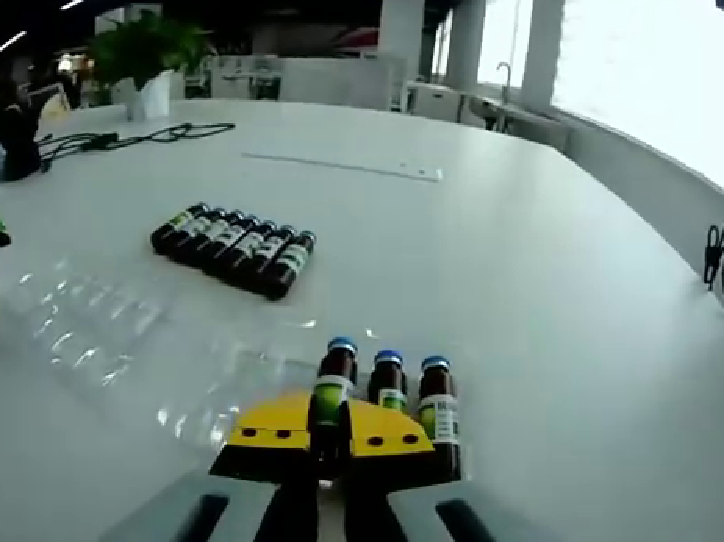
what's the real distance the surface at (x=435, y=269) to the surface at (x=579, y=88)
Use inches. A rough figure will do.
about 77 in
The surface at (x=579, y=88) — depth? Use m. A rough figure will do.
about 1.40 m
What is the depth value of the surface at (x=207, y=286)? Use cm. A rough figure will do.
about 21 cm
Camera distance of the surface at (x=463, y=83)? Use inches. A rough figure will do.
about 155 in
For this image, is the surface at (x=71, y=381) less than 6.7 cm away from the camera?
nope
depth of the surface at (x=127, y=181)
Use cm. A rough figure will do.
about 35 cm
